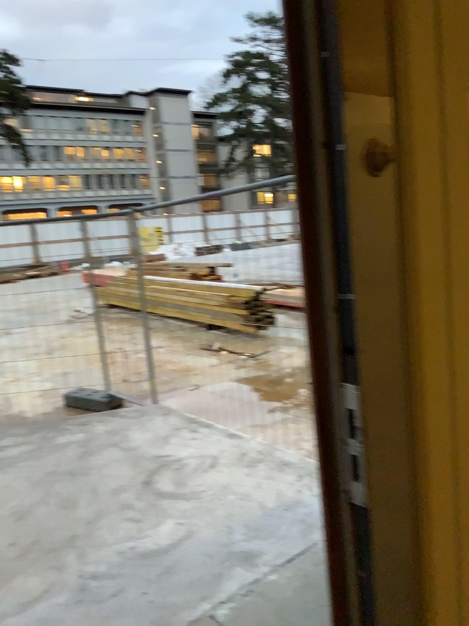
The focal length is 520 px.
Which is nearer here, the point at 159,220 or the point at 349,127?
the point at 349,127

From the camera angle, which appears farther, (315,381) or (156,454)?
(156,454)

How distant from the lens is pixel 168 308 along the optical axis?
4133 mm

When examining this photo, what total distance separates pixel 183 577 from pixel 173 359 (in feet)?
7.40

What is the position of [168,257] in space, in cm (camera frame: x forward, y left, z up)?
(397, 50, 38)

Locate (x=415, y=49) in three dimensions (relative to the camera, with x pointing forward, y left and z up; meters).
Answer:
(0.97, -0.34, 0.48)

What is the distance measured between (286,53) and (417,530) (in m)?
0.94

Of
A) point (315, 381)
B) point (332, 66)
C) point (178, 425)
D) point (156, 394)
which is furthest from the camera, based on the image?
point (156, 394)

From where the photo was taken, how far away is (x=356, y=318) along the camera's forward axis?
0.90 meters

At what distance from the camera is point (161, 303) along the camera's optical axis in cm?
418

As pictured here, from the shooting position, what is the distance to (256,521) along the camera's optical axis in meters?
2.47

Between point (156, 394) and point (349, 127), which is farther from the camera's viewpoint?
point (156, 394)

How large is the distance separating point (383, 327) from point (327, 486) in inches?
12.1

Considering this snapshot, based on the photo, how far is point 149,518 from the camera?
8.58ft

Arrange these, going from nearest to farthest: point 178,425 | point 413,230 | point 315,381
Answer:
1. point 315,381
2. point 413,230
3. point 178,425

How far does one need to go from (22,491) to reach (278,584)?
5.98 ft

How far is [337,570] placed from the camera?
979mm

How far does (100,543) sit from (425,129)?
2.30m

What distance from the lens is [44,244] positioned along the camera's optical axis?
433 cm

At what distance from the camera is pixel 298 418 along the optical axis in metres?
3.57

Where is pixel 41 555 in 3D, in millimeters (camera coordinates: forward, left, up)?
(2422, 897, -1162)

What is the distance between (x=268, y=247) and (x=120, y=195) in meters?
1.53

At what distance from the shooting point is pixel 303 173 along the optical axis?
0.86 meters
